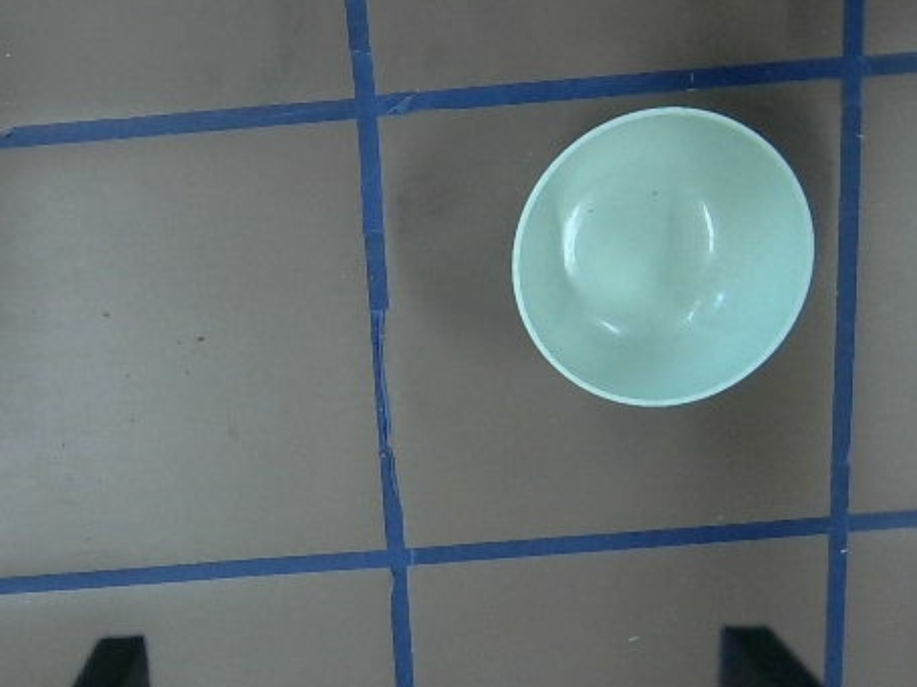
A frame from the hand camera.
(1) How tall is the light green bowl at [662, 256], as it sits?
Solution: 0.050m
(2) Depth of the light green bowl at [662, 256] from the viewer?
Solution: 0.469m
